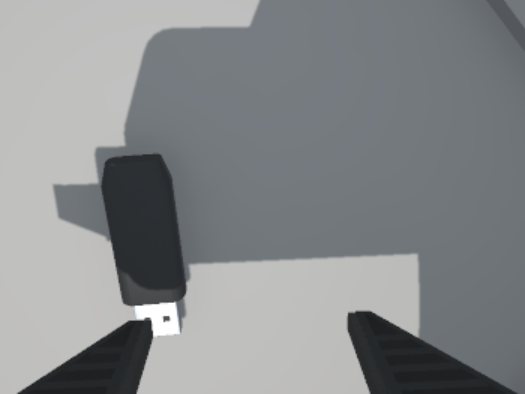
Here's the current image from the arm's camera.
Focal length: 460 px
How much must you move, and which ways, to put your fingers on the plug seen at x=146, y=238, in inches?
left by 1.1 in, then up by 0.6 in, then forward by 0.6 in
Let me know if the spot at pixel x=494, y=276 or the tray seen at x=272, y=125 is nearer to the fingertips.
the tray seen at x=272, y=125
